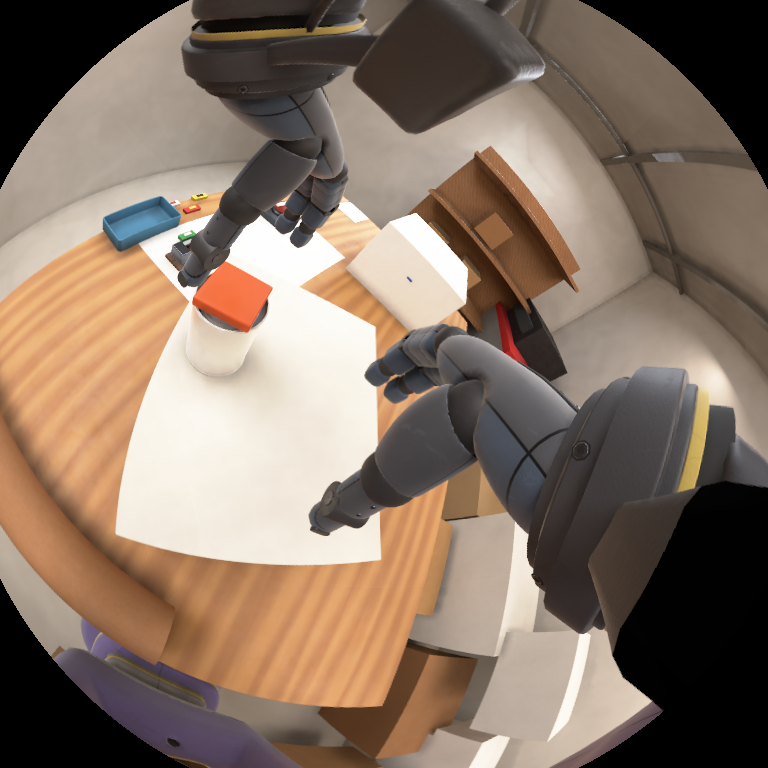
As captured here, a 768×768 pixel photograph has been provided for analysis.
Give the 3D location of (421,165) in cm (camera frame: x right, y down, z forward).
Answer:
(35.7, -208.1, 184.0)

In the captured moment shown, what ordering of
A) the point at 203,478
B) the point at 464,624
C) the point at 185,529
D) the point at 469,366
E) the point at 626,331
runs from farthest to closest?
1. the point at 626,331
2. the point at 464,624
3. the point at 203,478
4. the point at 185,529
5. the point at 469,366

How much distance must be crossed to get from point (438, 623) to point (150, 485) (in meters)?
1.302

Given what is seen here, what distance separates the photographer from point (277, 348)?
0.292m

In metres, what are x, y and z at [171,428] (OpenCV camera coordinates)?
(-0.190, 0.040, 0.175)

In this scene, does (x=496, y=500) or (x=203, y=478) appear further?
(x=496, y=500)

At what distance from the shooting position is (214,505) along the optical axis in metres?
0.176

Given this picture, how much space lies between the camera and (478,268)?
203.8 cm

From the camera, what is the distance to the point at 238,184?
0.257 ft

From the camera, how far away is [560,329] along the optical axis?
7.992 ft

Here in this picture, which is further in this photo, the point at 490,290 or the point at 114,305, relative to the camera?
the point at 490,290

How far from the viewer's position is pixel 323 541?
0.228 m

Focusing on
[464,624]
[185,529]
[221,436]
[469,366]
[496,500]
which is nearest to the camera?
[469,366]

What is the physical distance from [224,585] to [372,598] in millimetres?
281

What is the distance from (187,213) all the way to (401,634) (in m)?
1.126

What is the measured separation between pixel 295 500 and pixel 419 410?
8.35 inches

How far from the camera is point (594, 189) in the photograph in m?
1.373

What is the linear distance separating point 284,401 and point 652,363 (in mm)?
2411

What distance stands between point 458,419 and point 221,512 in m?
0.221

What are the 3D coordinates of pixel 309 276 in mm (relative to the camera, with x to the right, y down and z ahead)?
(-206, -298, 657)

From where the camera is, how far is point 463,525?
119.1cm

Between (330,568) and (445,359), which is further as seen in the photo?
(330,568)

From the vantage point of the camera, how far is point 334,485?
4.20 inches
